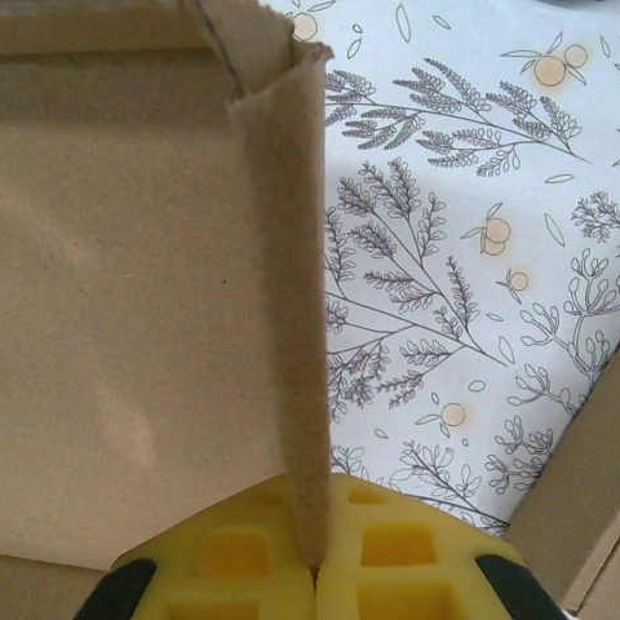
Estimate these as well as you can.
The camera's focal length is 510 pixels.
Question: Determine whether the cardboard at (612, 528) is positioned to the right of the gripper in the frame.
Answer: Yes

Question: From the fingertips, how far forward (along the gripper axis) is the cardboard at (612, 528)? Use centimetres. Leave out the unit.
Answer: 3.8

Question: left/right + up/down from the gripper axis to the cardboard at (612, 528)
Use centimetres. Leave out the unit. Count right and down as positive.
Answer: 9.1, 5.2

